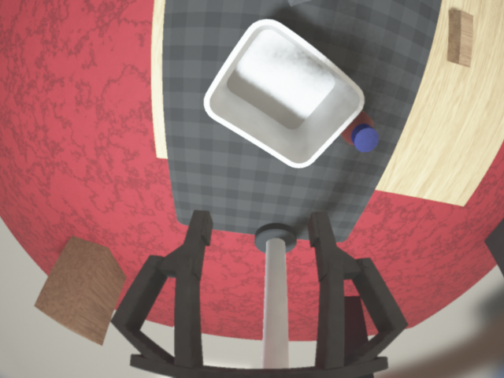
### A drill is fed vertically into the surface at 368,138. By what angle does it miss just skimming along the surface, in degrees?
90

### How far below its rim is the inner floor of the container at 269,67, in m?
0.095

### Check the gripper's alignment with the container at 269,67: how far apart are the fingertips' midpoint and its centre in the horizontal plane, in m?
0.034

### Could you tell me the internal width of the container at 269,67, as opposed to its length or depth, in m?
0.101

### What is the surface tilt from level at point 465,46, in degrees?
1

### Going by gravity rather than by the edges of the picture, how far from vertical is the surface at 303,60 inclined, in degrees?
90

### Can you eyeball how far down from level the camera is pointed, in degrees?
51

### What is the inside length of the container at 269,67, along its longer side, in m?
0.121

